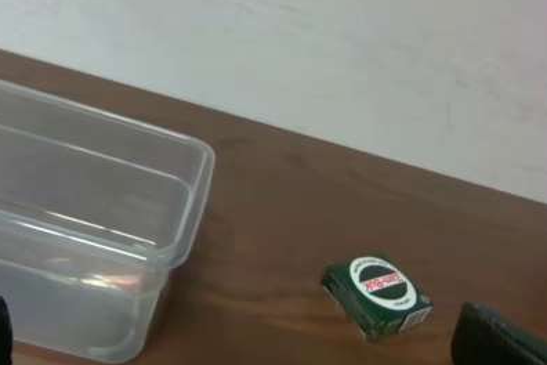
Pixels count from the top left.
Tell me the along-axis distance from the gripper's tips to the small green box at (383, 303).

194 mm ahead.

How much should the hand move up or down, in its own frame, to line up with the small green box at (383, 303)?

Go 158 mm down.

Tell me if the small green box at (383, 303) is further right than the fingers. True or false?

true

